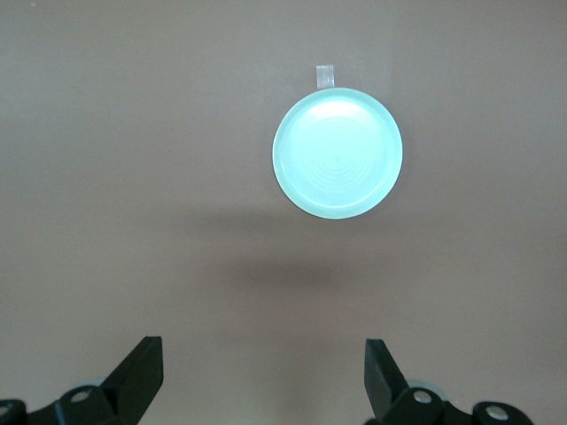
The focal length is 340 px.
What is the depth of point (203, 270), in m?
0.549
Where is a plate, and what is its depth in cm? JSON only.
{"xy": [337, 142], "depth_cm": 49.2}
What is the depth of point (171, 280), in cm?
55.5
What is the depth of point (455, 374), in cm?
57.3
